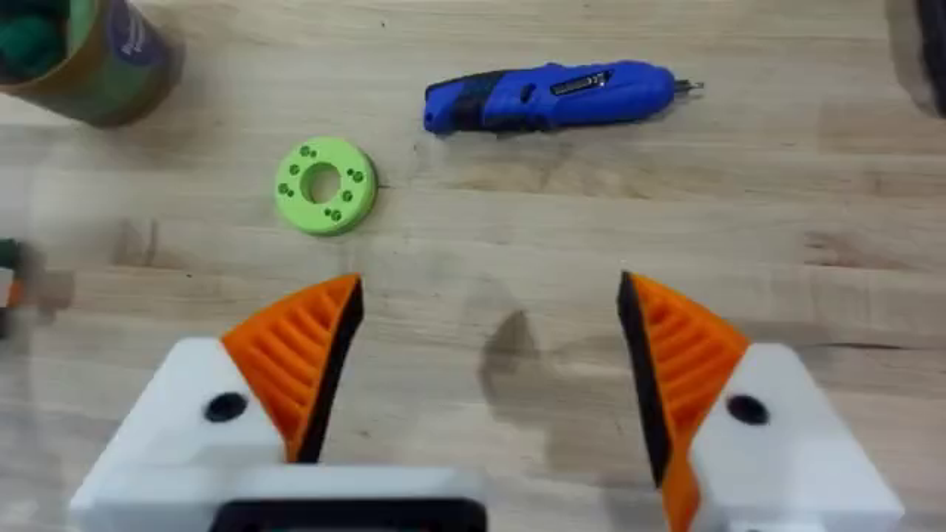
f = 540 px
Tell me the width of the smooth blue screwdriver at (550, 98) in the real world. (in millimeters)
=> 51 millimeters
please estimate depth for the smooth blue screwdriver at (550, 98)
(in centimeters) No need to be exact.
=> 43 centimeters
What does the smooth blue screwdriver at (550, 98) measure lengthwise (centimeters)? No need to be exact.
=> 23 centimeters
